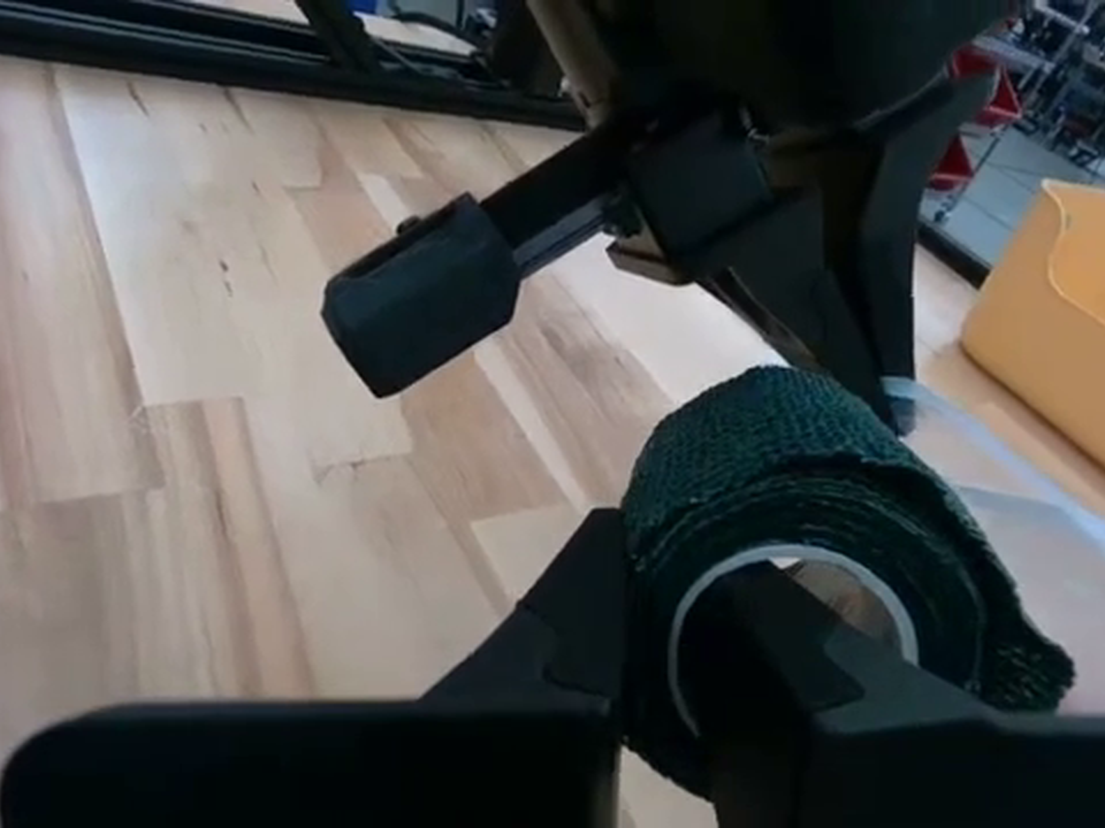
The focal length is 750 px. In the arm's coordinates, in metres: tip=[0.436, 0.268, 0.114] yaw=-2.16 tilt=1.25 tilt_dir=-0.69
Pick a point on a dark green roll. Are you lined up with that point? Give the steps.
Dark green roll: pixel (772, 463)
Spot straight below the gripper: (660, 546)
Gap right in the image ≈ 0.004 m
Gap up in the image ≈ -0.008 m (as if seen from straight overhead; perspective puts the point's pixel above the landing spot)
Image right, in the arm's axes = (cos(yaw), sin(yaw)) = (cos(-2.16), sin(-2.16)) = (-0.556, -0.831)
Image up, in the arm's axes = (-sin(yaw), cos(yaw)) = (0.831, -0.556)
Move = gap right × image right + gap up × image up = 0.004 × (-0.556, -0.831) + (-0.008) × (0.831, -0.556) = (-0.009, 0.001) m
Target = tip + move = (0.436, 0.268) + (-0.009, 0.001) = (0.427, 0.269) m
Length of the move = √((-0.009)² + 0.001²) = 0.009 m
Lined up (within 0.02 m)? 0.009 < 0.02, so yes
